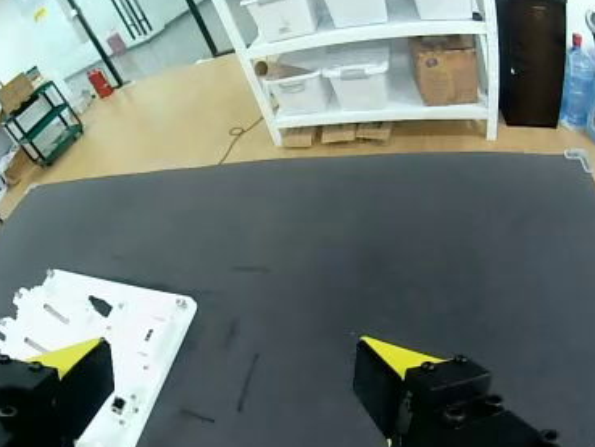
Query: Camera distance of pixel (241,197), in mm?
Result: ~443 mm
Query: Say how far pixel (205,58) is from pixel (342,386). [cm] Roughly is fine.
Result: ~355 cm
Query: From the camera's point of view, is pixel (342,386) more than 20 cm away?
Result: Yes
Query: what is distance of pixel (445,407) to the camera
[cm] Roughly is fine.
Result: ~7 cm
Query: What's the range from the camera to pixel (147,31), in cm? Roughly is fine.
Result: ~291 cm
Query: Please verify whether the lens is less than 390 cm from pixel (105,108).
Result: Yes
